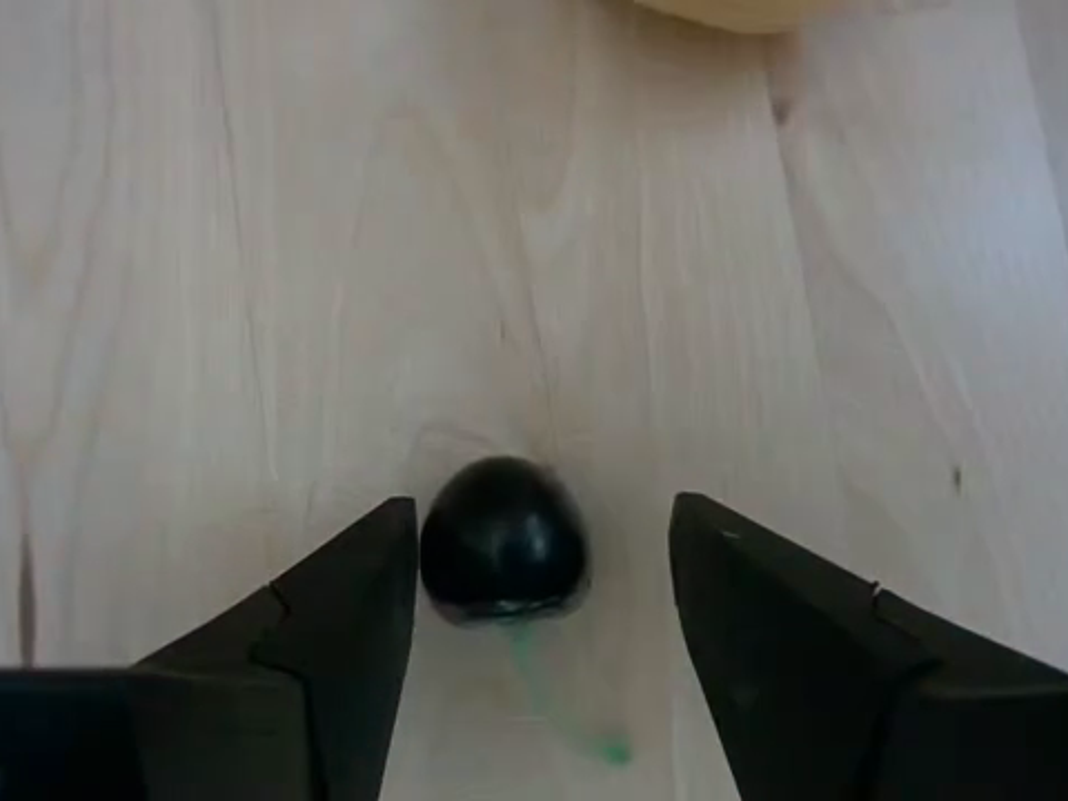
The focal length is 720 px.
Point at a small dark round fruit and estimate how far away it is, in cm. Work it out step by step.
Location: (503, 532)
Edge pixels: (421, 538), (584, 538)
Span in pixels = 584 − 421 = 163 px
Physical span ≈ 2.4 cm
Depth = focal length × physical span ÷ span in pixels = 720 × 2.4 ÷ 163 = 10.6 cm
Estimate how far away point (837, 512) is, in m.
0.122
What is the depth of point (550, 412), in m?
0.121
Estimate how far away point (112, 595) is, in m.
0.116
